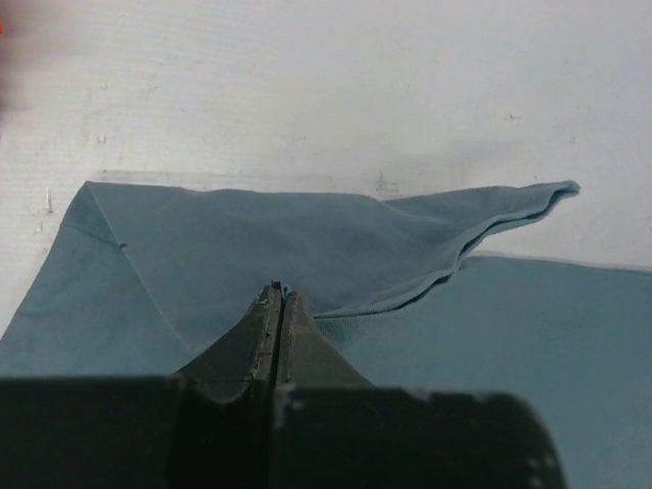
Prompt: What depth does the camera see the spot at pixel x=59, y=320 at (centimeters)?
Response: about 22.9 cm

Prompt: Farther one, the spot at pixel x=128, y=215 or the spot at pixel x=465, y=359?
Response: the spot at pixel x=465, y=359

Prompt: Which is farther out, the spot at pixel x=32, y=428 or the spot at pixel x=305, y=204?
Response: the spot at pixel x=305, y=204

Prompt: Give me the depth of the spot at pixel x=40, y=184. Use centimeters.
Response: about 22.7 cm

Prompt: Is the spot at pixel x=296, y=167 less than 20 cm out from the lens?
Response: no

